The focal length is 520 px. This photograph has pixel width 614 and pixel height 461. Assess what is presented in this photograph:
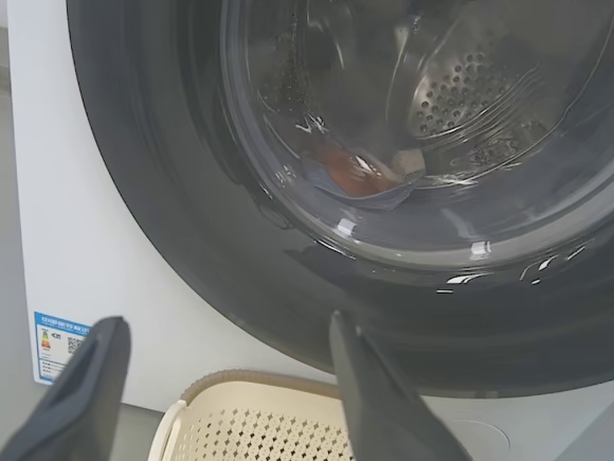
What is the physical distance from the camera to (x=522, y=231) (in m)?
0.406

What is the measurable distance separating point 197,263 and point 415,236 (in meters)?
0.175

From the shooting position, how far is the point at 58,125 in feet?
1.219

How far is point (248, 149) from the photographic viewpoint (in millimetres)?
393

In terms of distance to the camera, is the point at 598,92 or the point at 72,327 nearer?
the point at 598,92

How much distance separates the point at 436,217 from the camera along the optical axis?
0.426 meters

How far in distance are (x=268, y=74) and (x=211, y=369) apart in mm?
298

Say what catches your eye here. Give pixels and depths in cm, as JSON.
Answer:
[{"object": "clothes", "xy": [358, 175], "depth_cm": 42.6}]

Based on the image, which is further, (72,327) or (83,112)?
(72,327)

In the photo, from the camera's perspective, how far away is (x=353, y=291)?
0.411m

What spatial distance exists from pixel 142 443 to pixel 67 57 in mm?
384

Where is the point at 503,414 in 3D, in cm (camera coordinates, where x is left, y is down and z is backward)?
(-19.2, 18.2, -53.1)

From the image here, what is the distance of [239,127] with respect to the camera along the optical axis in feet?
1.259

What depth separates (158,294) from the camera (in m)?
0.465

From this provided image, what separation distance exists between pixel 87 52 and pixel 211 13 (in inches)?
3.36

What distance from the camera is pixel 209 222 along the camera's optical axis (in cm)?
39.6

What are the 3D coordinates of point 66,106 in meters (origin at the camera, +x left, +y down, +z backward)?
(0.177, -0.092, -0.364)

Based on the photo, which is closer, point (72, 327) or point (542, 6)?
point (542, 6)
